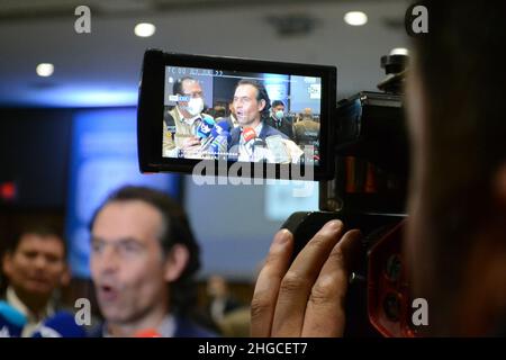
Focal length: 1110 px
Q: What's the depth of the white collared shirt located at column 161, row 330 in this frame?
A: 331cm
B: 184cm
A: B
